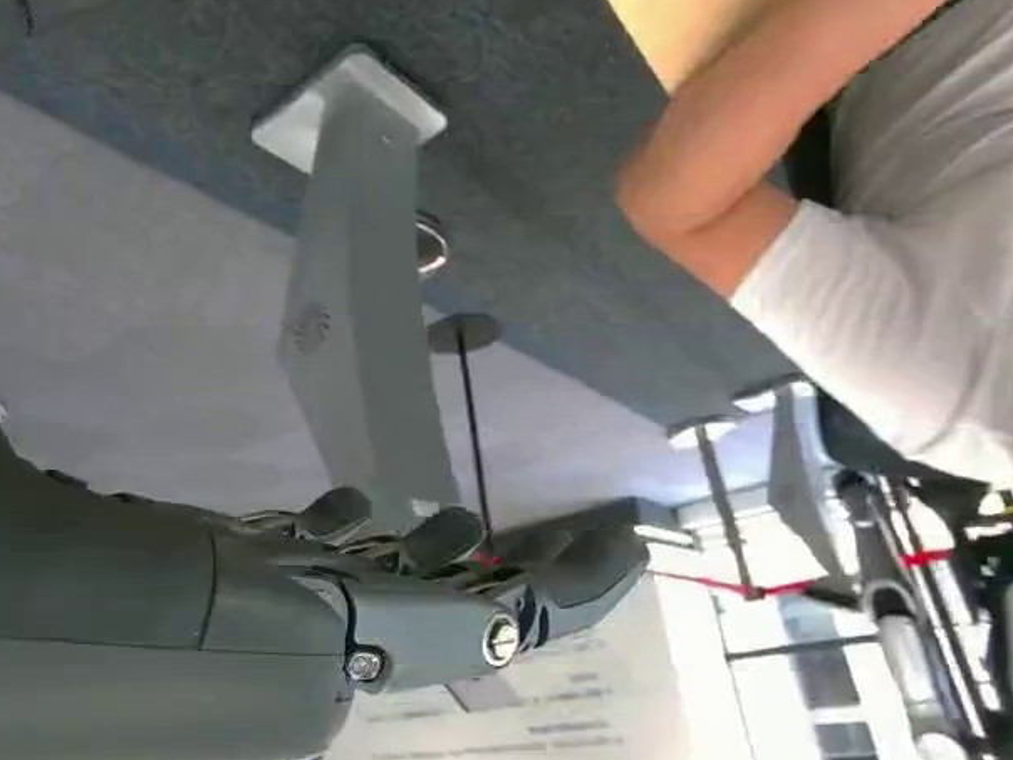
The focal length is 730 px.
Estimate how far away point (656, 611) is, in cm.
484.3
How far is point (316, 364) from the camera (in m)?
1.239
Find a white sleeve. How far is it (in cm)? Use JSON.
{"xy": [842, 297], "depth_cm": 58.4}
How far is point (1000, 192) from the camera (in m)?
0.585
